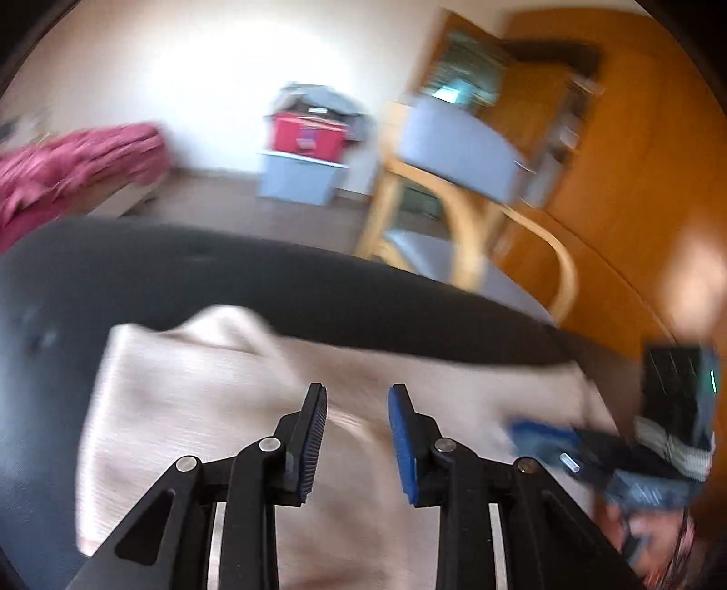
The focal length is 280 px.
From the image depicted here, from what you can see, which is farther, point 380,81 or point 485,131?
point 380,81

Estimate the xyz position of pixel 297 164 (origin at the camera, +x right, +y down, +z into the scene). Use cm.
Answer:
(-43.1, -108.3, 171.7)

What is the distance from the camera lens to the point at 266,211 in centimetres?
154.3

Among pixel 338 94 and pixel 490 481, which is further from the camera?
pixel 338 94

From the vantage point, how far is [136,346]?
0.15m

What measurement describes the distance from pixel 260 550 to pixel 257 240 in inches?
10.81

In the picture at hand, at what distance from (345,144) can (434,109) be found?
1.39 m

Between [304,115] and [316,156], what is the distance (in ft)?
1.05

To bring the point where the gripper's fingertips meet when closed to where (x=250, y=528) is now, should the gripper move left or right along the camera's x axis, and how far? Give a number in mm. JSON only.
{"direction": "left", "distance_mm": 23}

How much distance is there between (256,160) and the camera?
78.07 inches

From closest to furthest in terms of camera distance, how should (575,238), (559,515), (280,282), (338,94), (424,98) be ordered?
1. (559,515)
2. (280,282)
3. (424,98)
4. (575,238)
5. (338,94)

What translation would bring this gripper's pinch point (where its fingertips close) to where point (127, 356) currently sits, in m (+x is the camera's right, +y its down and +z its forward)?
(-0.154, -0.010, 0.009)

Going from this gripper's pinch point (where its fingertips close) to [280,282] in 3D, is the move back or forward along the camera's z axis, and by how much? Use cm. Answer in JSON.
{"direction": "forward", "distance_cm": 10.2}

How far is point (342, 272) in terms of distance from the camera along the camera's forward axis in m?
0.26

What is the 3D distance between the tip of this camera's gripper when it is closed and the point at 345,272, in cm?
15.4

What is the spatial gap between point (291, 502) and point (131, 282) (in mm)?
241

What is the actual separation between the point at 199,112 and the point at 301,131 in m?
1.01

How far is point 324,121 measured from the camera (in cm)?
149.6

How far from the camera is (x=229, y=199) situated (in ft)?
5.20

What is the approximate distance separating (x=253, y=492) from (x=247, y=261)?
225 mm

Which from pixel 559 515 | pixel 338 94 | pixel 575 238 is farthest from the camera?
pixel 338 94

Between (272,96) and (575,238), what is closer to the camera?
(575,238)

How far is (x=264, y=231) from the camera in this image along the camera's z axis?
1.37 metres

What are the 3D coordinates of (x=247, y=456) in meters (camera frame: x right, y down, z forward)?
(-0.031, 0.039, 0.068)

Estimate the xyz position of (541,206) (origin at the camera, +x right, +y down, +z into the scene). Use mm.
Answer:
(1097, -678, 1329)

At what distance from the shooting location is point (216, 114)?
1591 mm

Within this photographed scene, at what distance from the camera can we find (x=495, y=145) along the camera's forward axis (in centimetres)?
62.0
